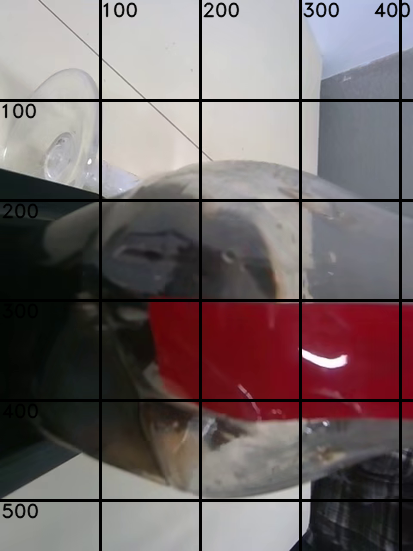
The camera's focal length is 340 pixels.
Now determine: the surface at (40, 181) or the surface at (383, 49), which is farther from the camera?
surface at (383, 49)
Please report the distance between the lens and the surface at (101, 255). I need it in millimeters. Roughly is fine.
73
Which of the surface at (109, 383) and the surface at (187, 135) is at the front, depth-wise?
surface at (109, 383)
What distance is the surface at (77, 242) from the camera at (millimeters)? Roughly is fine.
63
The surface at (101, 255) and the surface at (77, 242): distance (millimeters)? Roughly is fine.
10
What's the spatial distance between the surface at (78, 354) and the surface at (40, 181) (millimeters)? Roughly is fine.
34
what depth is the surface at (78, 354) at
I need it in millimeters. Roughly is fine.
62
